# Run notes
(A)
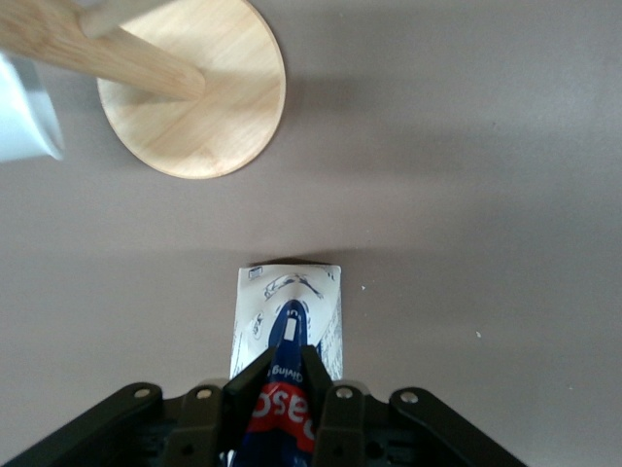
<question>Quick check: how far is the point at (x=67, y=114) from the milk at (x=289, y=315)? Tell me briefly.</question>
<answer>roughly 22.2 cm</answer>
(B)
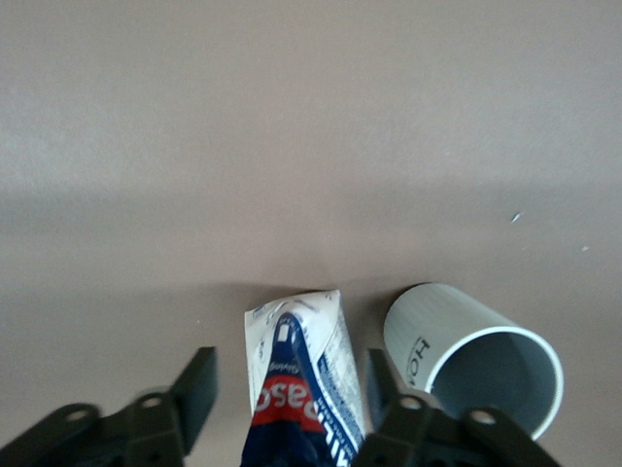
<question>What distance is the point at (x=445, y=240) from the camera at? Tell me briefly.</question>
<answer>Depth: 29.4 cm.</answer>
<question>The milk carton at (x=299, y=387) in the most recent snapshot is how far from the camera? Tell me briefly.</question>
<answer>It's 13.8 cm away.</answer>
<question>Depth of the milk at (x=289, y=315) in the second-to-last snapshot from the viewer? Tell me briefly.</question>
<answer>Around 17.7 cm.</answer>
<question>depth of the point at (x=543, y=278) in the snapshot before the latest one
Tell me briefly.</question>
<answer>The point at (x=543, y=278) in the snapshot before the latest one sits about 28.8 cm away.</answer>
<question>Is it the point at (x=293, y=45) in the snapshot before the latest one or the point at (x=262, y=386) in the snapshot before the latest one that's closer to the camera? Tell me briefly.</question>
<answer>I'd say the point at (x=262, y=386) in the snapshot before the latest one.</answer>
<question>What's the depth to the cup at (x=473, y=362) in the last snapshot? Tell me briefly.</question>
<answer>About 28.5 cm.</answer>
